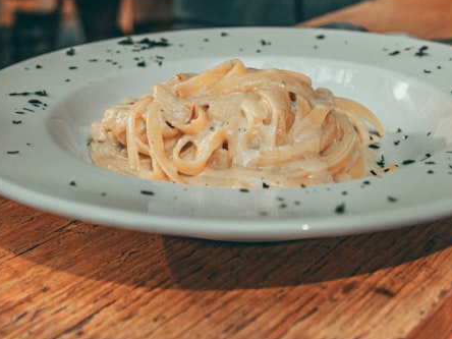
Checking: how far is the pasta dish at pixel 237,131 from my camera right now?
a: 51.4 centimeters b: 318.0 centimeters c: 94.3 centimeters d: 173.2 centimeters
Answer: a: 51.4 centimeters
Next: overall length of the pasta dish at pixel 237,131.
a: 26.2 centimeters b: 13.6 centimeters
Answer: b: 13.6 centimeters
